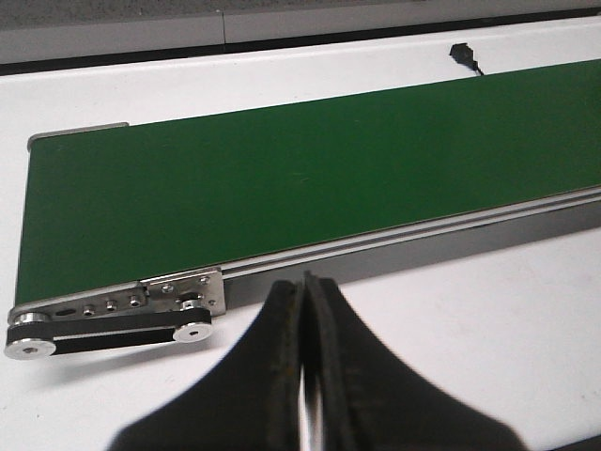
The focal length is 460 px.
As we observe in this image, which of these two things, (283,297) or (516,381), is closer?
(283,297)

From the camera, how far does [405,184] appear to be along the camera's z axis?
37.3 cm

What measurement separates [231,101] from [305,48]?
0.450 ft

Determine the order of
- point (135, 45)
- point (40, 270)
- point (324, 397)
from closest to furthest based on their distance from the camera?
point (324, 397)
point (40, 270)
point (135, 45)

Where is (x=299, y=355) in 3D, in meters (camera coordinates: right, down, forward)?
(0.000, 0.029, 0.090)

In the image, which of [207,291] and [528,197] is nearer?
[207,291]

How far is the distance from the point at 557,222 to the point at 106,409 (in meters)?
0.39

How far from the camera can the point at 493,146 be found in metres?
0.41

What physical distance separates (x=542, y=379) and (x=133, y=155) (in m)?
0.37

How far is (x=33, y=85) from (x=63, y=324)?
343mm

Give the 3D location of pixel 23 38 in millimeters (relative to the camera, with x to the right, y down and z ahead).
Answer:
(-300, -181, 506)

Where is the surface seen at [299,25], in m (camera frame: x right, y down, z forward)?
(-0.003, -0.224, 0.577)

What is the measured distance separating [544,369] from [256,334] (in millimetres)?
361

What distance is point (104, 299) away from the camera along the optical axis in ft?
0.99

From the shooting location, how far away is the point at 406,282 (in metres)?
0.40

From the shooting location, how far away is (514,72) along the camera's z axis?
469 millimetres

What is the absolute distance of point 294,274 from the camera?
1.237ft

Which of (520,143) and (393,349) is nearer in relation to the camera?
(393,349)

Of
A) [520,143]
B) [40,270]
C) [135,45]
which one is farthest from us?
[135,45]

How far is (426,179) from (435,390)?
324mm

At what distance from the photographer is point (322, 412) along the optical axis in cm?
8.7

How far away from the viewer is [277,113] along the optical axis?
0.41 meters

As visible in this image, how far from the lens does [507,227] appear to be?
392mm
